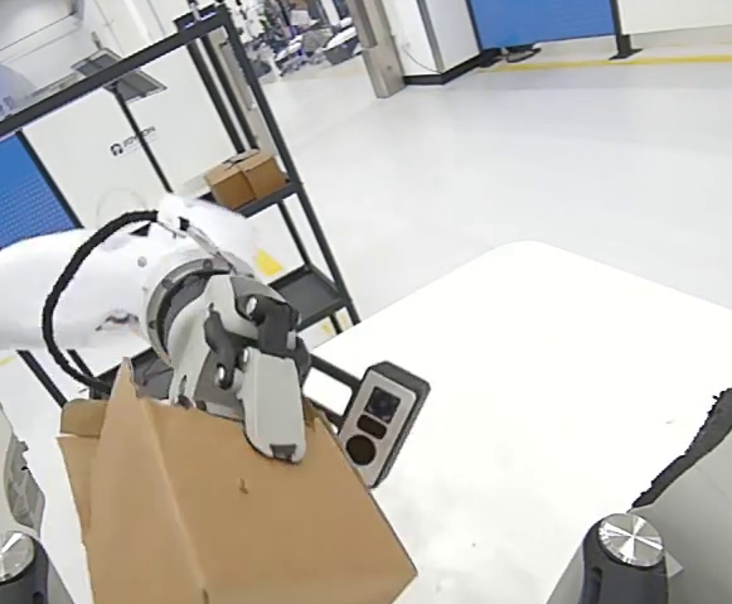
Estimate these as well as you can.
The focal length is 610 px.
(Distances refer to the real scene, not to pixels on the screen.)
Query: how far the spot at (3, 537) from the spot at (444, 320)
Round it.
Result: 65 cm
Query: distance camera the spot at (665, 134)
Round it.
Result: 264 cm
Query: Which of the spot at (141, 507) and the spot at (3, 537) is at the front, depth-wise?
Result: The spot at (3, 537)
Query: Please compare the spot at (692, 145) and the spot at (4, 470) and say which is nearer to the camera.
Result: The spot at (4, 470)
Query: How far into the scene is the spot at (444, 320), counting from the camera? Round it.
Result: 71 cm
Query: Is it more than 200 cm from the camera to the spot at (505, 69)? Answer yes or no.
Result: Yes
